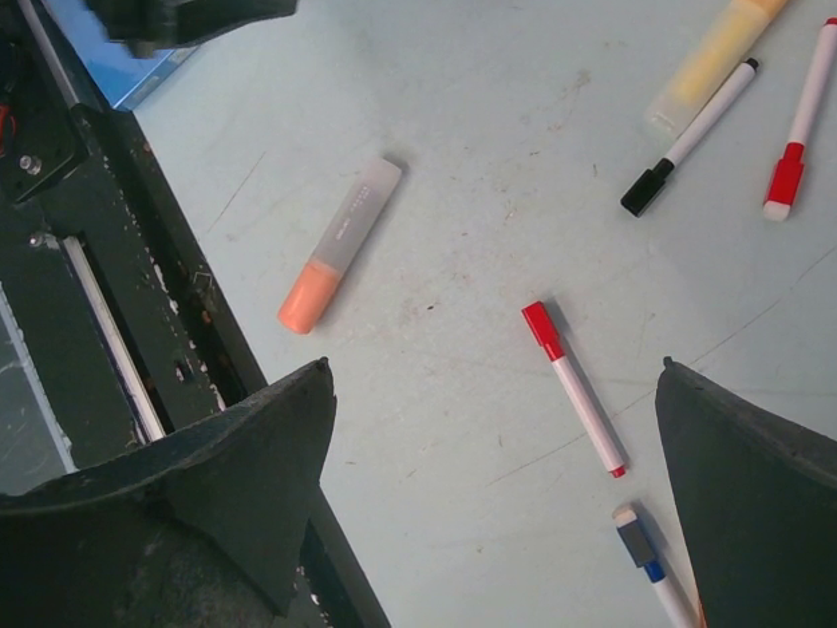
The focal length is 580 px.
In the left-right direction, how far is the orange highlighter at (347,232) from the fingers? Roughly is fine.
9 centimeters to the left.
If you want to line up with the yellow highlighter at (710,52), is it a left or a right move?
Right.
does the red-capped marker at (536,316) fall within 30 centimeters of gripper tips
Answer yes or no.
Yes.
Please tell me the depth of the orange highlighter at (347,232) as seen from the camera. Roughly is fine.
Around 35 centimeters.
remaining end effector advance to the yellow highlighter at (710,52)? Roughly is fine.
Around 22 centimeters.
